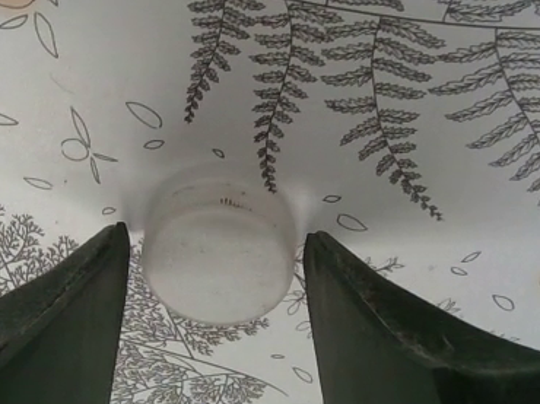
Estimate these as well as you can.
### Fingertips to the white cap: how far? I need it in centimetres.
1.2 cm

